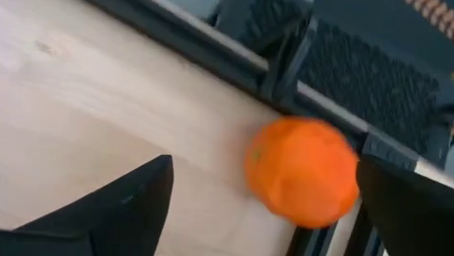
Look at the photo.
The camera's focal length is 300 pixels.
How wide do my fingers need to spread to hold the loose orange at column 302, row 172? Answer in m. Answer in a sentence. The breadth of the loose orange at column 302, row 172 is about 0.08 m.
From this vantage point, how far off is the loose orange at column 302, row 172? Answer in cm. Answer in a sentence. From where the picture was taken, the loose orange at column 302, row 172 is about 18 cm away.
